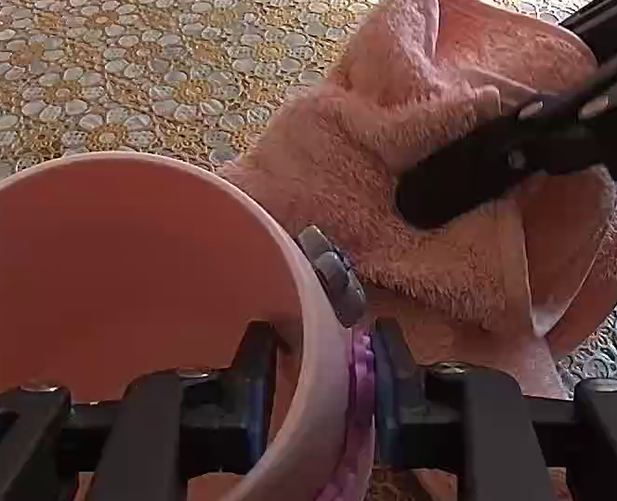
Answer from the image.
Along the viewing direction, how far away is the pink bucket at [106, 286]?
roughly 15.7 cm
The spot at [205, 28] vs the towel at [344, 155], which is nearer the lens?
the towel at [344, 155]
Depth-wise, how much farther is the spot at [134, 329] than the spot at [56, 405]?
roughly 7.4 cm
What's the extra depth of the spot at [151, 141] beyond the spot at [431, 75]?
roughly 10.3 cm
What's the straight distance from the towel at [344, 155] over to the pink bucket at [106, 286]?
roughly 7.8 cm
